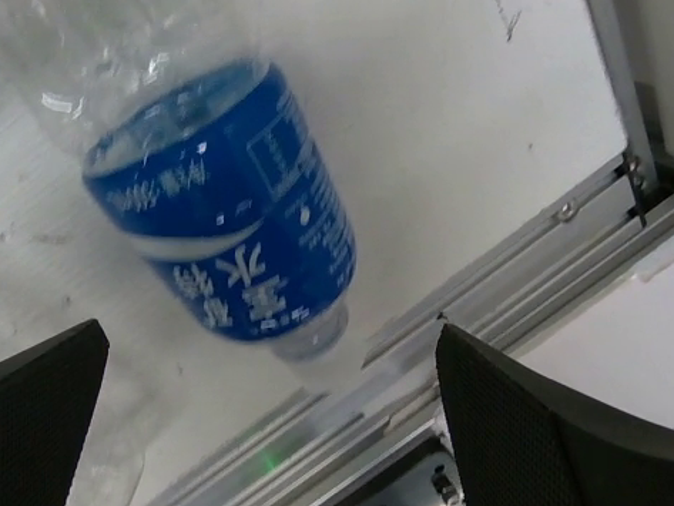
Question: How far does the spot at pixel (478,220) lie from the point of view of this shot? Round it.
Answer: 10 inches

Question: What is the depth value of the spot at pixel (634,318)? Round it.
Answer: 13 inches

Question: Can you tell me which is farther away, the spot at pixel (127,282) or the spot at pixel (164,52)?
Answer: the spot at pixel (127,282)

